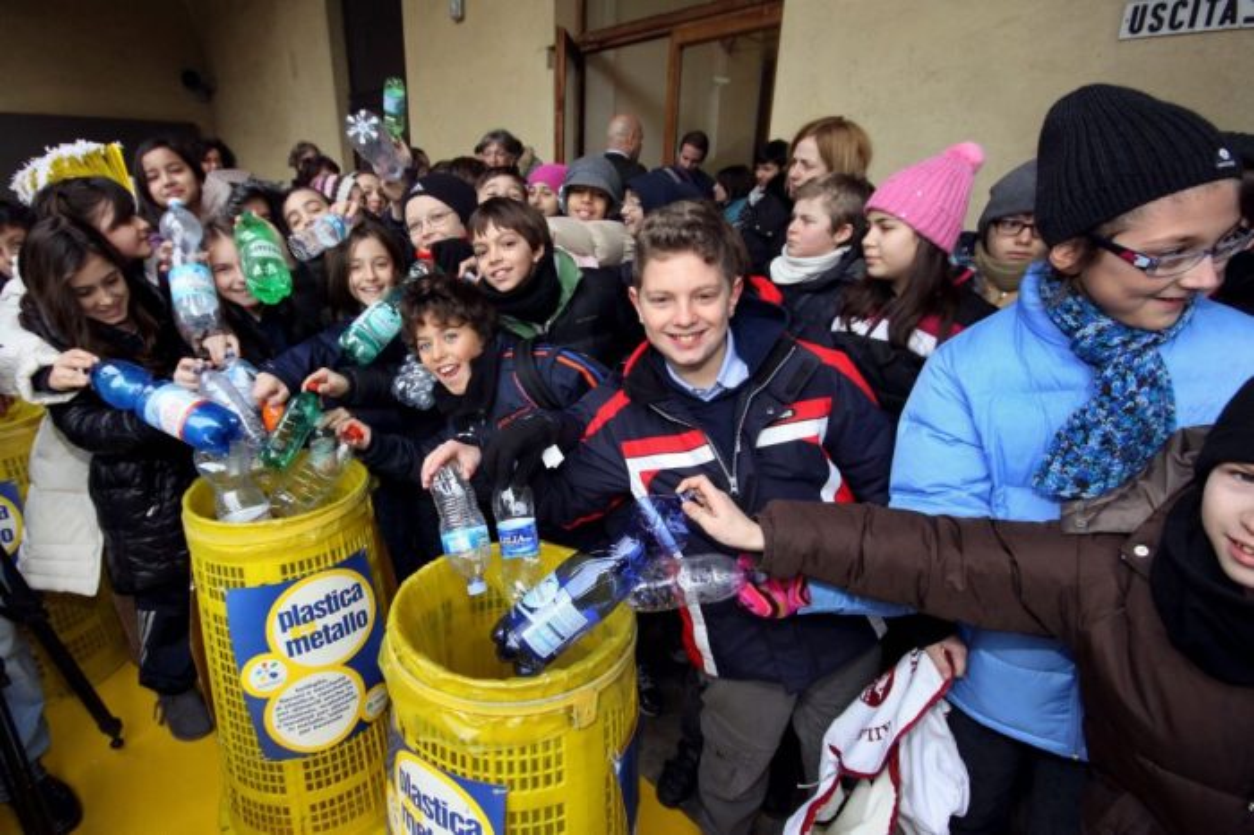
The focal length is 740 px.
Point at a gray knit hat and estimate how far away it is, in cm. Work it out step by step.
Position in the image: (1118, 158)
Opposite edges: (1038, 180), (1217, 131)
Apparent size = sqrt((1217 - 1038)^2 + (180 - 131)^2) = 186 px
Physical size: about 20.8 cm
Depth = focal length * physical size / apparent size = 740 * 20.8 / 186 = 82.8 cm
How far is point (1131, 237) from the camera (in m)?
0.837
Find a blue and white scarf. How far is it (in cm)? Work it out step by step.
Position in the image: (1113, 400)
Opposite edges: (1099, 495), (1113, 319)
Apparent size = sqrt((1113 - 1099)^2 + (495 - 319)^2) = 177 px
Physical size: about 20.6 cm
Depth = focal length * physical size / apparent size = 740 * 20.6 / 177 = 86.1 cm
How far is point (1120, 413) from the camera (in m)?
0.852
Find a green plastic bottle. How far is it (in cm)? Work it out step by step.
Position in the image: (262, 260)
Opposite edges: (246, 212), (278, 301)
Apparent size = sqrt((278 - 246)^2 + (301 - 212)^2) = 95 px
Physical size: about 22.9 cm
Depth = focal length * physical size / apparent size = 740 * 22.9 / 95 = 178.4 cm
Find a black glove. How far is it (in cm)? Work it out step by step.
Position in the image: (518, 450)
Opposite edges: (491, 482), (552, 416)
Apparent size = sqrt((552 - 491)^2 + (482 - 416)^2) = 90 px
Physical size: about 13.6 cm
Depth = focal length * physical size / apparent size = 740 * 13.6 / 90 = 111.8 cm
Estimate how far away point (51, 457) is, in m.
1.519
